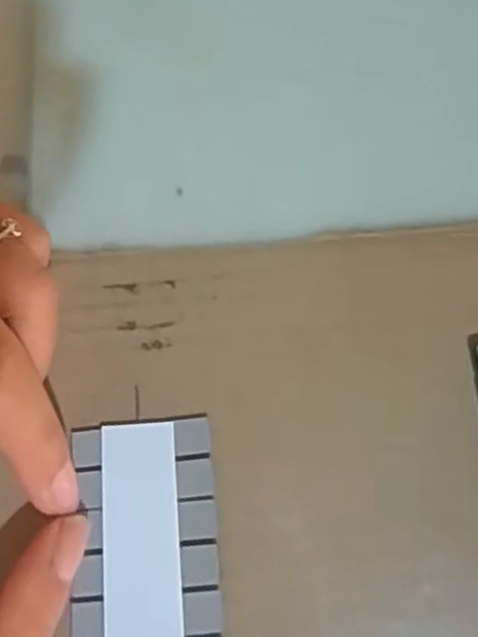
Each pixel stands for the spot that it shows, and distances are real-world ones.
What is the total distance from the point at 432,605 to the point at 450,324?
7.4 centimetres

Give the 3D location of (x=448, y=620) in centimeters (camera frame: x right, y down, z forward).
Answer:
(5.4, 7.5, 20.4)

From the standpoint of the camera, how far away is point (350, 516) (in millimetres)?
207

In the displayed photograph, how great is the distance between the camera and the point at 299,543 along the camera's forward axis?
0.206m

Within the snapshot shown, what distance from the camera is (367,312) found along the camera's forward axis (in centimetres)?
21.3

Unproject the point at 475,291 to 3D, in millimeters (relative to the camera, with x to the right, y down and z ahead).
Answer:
(73, -11, 214)

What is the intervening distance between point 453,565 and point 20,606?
114 millimetres

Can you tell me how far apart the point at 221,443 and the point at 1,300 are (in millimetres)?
76

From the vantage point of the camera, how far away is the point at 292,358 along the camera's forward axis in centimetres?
21.2

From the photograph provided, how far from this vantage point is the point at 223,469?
206mm

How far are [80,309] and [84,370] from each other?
18 mm

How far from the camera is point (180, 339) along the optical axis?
0.210 meters

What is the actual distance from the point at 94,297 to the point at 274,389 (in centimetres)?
6.1

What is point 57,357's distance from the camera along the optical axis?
20.6 centimetres

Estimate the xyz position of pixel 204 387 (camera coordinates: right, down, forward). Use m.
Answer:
(-0.011, 0.018, 0.209)

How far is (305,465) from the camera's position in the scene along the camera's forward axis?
0.209 meters

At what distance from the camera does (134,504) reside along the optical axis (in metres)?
0.200
